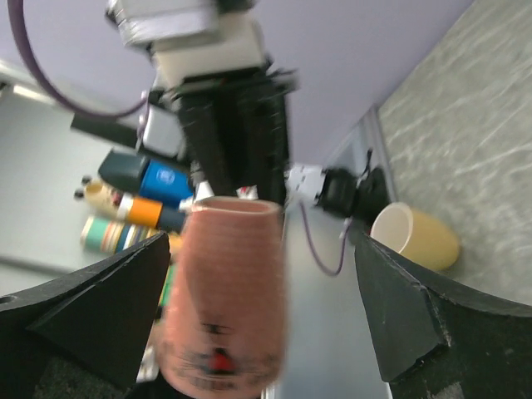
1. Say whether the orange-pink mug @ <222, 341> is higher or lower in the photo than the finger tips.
lower
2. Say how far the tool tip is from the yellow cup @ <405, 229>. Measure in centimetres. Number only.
36.2
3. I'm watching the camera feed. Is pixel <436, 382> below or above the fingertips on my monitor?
below
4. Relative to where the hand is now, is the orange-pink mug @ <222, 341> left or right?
left
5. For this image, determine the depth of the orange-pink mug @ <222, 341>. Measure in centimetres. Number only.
14.8
